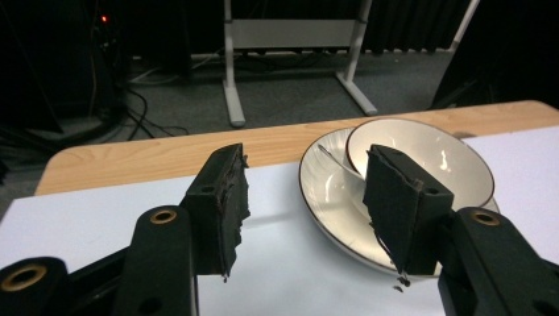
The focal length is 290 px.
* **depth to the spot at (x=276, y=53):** 2169 mm.
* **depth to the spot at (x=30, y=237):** 230 mm.
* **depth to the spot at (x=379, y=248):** 236 mm.
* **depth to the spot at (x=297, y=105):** 1624 mm.
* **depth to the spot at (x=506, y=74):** 1255 mm.
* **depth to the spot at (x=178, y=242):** 60 mm.
